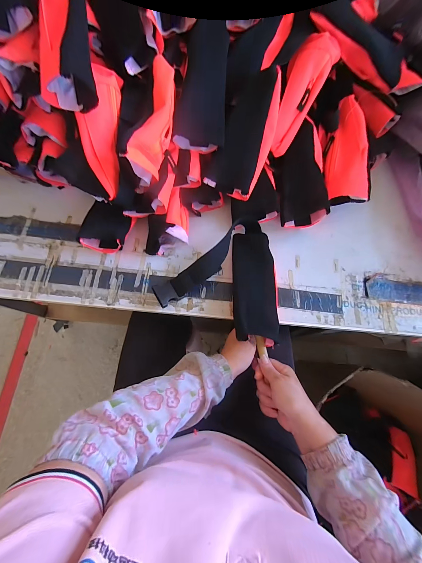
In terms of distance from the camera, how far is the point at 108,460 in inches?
10.35

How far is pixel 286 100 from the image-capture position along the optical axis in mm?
458

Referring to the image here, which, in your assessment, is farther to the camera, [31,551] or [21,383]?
[21,383]

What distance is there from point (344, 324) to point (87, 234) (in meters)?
0.53

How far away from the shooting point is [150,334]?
0.60 metres

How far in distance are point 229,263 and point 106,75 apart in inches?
15.36

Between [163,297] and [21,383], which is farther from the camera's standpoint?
[21,383]

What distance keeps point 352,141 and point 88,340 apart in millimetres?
1235

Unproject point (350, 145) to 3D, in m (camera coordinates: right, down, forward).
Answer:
(0.287, -0.279, 0.493)

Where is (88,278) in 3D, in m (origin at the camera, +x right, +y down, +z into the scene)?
(-0.246, -0.006, 0.486)

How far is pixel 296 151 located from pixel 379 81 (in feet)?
0.73

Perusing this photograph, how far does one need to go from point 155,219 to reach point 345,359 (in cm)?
106.9

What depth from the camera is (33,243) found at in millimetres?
502

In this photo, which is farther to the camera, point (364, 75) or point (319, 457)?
point (364, 75)

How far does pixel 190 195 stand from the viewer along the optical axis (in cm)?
50.5

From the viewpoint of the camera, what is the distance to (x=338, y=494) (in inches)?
12.14

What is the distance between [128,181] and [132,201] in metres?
0.04

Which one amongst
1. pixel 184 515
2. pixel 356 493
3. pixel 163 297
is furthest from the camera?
pixel 163 297

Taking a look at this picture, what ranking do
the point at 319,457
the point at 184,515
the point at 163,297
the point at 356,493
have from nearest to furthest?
the point at 184,515 < the point at 356,493 < the point at 319,457 < the point at 163,297

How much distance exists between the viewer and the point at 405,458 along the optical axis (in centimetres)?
88.9

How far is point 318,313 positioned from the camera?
479mm

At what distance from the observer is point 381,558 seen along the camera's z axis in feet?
0.88

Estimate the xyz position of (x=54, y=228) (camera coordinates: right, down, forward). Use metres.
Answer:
(-0.335, -0.113, 0.517)
